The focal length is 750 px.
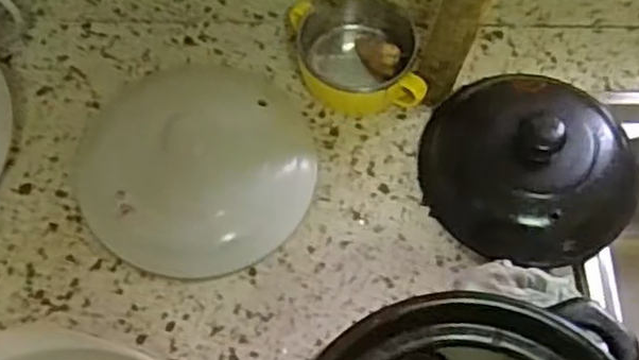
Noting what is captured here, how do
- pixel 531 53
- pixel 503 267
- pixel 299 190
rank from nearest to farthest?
pixel 503 267, pixel 299 190, pixel 531 53

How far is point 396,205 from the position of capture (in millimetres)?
596

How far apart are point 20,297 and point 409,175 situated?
310 millimetres

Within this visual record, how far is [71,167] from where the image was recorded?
601 millimetres

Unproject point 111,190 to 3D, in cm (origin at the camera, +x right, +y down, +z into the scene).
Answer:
(-15.6, 0.8, 56.8)

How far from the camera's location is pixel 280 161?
0.593 meters

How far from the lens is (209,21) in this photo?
66.0cm

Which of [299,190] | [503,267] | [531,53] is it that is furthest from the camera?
[531,53]

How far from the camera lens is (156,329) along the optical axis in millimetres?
548

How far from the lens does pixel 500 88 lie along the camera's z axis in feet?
1.963

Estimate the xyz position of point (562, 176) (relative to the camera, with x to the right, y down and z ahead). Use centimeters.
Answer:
(18.2, -0.2, 56.0)

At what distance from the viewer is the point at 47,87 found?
0.629 meters

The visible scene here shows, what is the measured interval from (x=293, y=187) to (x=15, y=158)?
0.221 meters

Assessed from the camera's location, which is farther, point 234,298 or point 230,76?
point 230,76

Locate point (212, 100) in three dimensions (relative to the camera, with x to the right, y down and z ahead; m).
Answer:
(-0.087, -0.065, 0.615)

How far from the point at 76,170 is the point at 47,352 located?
19.6 centimetres

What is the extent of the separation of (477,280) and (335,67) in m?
0.223

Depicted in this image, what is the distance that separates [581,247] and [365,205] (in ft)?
0.567

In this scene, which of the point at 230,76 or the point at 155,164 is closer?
the point at 155,164

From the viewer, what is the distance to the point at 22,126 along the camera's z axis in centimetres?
61.3

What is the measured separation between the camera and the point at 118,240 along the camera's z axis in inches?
22.67

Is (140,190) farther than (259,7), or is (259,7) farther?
(259,7)

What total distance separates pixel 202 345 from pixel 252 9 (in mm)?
292
